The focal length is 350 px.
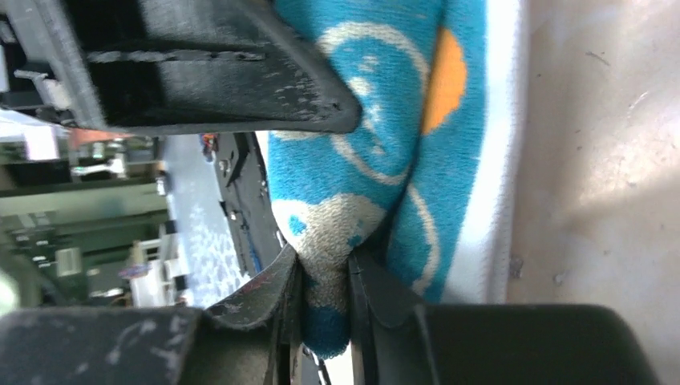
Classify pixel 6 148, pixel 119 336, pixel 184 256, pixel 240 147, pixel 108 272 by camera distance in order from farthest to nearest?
pixel 108 272, pixel 6 148, pixel 184 256, pixel 240 147, pixel 119 336

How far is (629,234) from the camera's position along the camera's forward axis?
0.267 feet

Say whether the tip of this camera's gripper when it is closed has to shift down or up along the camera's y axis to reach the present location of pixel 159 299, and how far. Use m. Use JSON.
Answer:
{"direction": "down", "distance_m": 0.254}

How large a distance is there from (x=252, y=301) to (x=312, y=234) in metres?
0.037

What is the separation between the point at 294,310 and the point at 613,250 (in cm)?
9.2

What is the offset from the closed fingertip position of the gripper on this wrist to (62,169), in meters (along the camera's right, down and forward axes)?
(-2.988, -0.292, 3.544)

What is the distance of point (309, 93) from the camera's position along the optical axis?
4.04 inches

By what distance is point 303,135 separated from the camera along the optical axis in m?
0.111

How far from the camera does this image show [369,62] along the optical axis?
0.097 metres

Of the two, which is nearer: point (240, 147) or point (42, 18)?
point (42, 18)

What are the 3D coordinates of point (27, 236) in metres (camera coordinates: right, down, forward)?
(-3.345, 0.442, 3.663)

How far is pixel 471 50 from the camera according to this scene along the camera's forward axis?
0.311 feet

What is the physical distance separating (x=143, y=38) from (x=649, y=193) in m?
0.139

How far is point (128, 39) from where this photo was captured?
4.04 inches

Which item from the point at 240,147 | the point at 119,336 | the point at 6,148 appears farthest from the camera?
the point at 6,148

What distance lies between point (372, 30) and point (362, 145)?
1.27 inches

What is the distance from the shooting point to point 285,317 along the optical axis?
10.0 cm

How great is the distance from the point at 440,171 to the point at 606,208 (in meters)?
0.042

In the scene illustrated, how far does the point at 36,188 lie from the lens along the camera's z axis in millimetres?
3629

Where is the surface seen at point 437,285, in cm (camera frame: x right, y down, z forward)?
(3.0, 2.8, 10.8)

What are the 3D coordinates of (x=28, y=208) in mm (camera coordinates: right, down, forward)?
(-3296, 141, 3618)

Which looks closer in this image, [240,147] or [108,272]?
[240,147]

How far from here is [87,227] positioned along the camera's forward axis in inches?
153.37

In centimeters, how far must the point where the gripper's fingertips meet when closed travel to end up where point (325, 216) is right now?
4.0

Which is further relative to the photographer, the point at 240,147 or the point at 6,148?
the point at 6,148

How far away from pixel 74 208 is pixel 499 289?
15.662ft

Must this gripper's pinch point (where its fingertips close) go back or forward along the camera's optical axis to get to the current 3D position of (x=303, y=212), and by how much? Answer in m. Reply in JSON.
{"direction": "back", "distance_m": 0.036}
